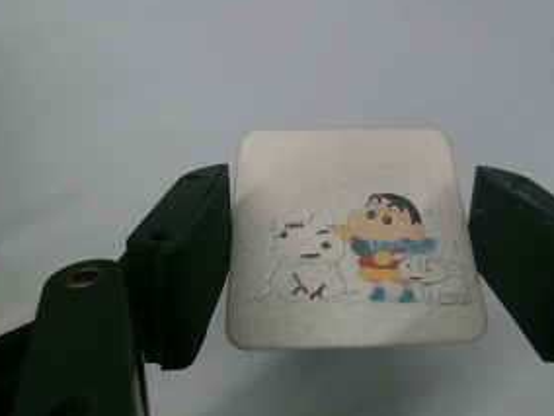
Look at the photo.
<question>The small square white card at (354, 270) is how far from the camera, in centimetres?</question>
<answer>About 8.7 cm from the camera.</answer>
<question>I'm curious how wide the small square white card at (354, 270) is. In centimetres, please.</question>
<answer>Somewhere near 5.0 cm.</answer>
